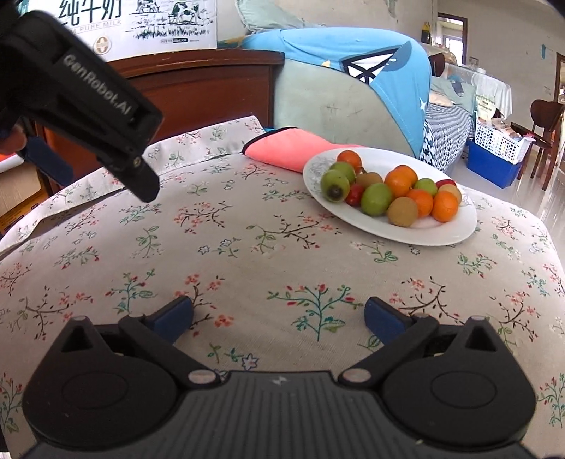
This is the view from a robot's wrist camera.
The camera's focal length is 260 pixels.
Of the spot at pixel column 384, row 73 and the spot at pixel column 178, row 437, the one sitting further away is the spot at pixel column 384, row 73.
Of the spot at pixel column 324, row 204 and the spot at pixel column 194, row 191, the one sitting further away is the spot at pixel column 194, row 191.
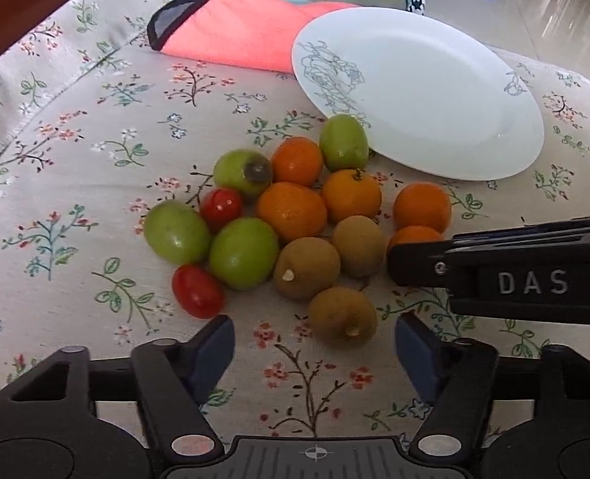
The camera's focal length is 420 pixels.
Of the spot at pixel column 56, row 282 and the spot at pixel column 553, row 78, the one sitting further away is the spot at pixel column 553, row 78.
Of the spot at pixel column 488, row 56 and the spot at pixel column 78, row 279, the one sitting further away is the spot at pixel column 488, row 56.
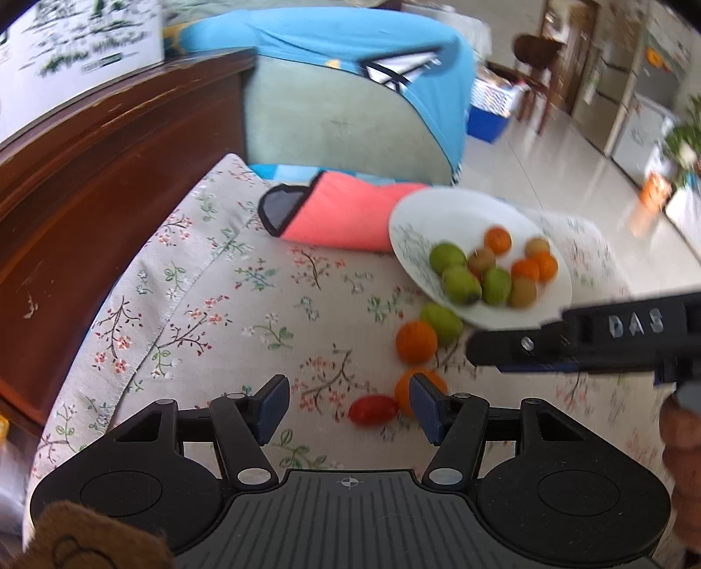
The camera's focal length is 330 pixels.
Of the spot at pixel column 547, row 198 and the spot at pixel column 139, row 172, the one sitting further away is the spot at pixel column 547, row 198.
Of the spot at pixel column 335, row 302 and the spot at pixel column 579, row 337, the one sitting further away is the spot at pixel column 335, row 302.
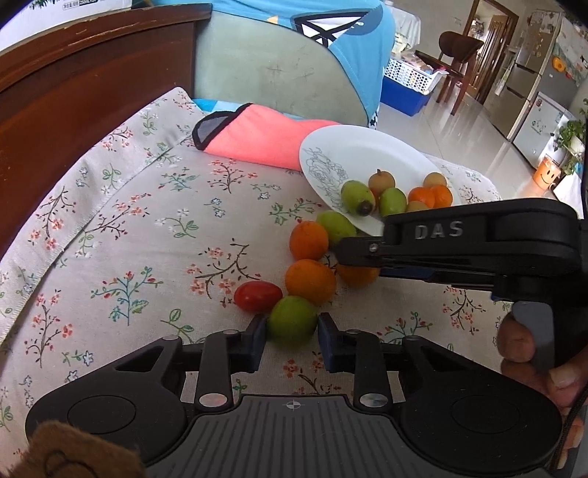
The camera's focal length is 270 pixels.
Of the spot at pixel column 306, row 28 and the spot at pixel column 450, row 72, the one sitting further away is the spot at pixel column 450, row 72.
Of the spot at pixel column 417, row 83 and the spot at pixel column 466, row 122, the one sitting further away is the spot at pixel column 466, row 122.
